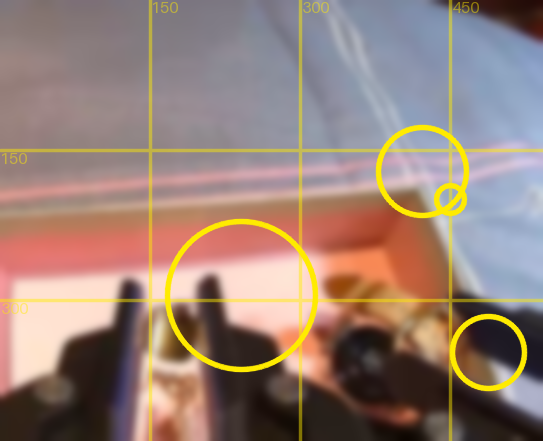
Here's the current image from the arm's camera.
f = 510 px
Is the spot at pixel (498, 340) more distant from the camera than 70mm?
yes

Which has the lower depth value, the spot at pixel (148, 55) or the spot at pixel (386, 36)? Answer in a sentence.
In the depth comparison of the spot at pixel (148, 55) and the spot at pixel (386, 36), the closer one is the spot at pixel (148, 55).

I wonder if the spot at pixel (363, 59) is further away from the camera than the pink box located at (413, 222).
yes

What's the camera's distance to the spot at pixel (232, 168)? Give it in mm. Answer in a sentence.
The distance from the camera to the spot at pixel (232, 168) is 282mm.

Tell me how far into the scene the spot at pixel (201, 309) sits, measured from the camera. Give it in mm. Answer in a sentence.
From where the picture was taken, the spot at pixel (201, 309) is about 109mm away.

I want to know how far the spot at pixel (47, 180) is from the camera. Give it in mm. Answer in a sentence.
In this image, the depth of the spot at pixel (47, 180) is roughly 250mm.

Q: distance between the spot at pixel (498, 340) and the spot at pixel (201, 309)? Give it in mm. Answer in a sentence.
Between the spot at pixel (498, 340) and the spot at pixel (201, 309), the distance is 91mm.

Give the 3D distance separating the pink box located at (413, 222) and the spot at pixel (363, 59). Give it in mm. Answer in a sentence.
Between the pink box located at (413, 222) and the spot at pixel (363, 59), the distance is 169mm.

